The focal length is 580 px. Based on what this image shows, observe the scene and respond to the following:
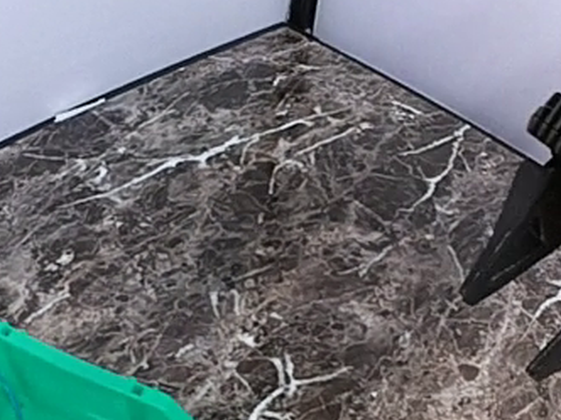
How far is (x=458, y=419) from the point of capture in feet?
1.264

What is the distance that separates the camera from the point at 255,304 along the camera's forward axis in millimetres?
442

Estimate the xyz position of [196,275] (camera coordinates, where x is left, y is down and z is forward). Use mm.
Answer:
(66, 52, 456)

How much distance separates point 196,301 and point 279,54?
39.3 centimetres

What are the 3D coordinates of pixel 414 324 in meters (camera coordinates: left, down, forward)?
(-0.106, 0.090, 0.442)

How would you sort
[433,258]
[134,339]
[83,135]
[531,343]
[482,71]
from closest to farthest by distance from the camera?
[134,339] → [531,343] → [433,258] → [83,135] → [482,71]

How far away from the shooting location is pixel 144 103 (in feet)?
2.020

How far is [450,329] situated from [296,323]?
12.3 cm

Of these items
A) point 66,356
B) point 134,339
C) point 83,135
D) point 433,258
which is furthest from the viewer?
point 83,135

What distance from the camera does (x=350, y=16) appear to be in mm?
798

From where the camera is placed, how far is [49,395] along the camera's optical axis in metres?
0.336

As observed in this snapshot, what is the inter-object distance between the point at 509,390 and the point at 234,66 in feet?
1.577

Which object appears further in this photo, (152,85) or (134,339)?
(152,85)

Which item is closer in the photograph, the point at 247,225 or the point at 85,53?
the point at 247,225

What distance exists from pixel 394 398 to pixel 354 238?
155 mm

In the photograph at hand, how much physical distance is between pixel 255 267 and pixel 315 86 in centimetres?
28.8

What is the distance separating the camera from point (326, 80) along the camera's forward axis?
689mm

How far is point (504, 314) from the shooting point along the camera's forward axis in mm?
458

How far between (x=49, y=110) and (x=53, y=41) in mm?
83

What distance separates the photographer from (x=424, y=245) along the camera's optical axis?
0.505 metres

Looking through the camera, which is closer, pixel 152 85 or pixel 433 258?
pixel 433 258

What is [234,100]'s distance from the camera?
0.636 metres

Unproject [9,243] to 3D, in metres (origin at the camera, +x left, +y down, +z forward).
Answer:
(0.229, 0.030, 0.455)
